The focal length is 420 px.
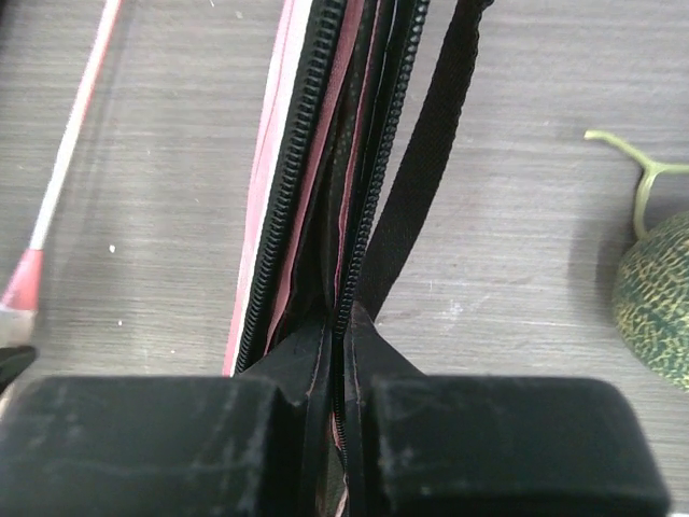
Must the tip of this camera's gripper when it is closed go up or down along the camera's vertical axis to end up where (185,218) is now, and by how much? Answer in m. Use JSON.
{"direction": "up", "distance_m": 0.050}

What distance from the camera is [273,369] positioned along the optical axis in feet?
0.277

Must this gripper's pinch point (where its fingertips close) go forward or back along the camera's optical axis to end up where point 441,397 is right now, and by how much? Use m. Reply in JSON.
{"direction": "back", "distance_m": 0.115}

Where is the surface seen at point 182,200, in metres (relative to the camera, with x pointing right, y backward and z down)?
(-0.129, -0.331, -0.045)

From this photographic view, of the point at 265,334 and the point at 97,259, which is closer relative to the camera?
the point at 265,334

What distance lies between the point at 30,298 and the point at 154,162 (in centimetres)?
15.6

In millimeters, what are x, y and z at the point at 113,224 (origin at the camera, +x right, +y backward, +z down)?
(-187, -336, -27)

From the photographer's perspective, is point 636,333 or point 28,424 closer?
point 28,424

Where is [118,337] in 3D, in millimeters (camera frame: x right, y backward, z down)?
(-190, -349, 66)

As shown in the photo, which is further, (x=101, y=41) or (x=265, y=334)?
(x=101, y=41)

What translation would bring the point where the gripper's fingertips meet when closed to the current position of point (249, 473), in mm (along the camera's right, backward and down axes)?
(-6, 112, 1)

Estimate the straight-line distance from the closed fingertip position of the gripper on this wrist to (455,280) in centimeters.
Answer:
20.1

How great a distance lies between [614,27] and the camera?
29.8 centimetres

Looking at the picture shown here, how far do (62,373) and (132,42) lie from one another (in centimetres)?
27.6

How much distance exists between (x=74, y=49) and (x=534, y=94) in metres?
0.347

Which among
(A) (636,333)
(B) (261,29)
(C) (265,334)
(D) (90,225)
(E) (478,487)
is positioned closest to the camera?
(E) (478,487)

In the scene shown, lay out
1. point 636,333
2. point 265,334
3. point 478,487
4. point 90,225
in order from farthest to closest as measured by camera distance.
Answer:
point 90,225 > point 636,333 > point 265,334 > point 478,487

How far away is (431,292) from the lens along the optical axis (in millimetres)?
331

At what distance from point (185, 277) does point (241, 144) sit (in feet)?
0.377

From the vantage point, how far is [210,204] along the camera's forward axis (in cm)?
33.0

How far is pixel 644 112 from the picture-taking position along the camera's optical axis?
305 millimetres

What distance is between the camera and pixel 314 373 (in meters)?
0.086

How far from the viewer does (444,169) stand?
1.042ft

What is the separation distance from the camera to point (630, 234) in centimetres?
31.8

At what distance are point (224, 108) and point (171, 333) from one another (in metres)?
0.185

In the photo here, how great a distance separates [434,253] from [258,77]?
0.189 metres

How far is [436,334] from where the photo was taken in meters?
0.336
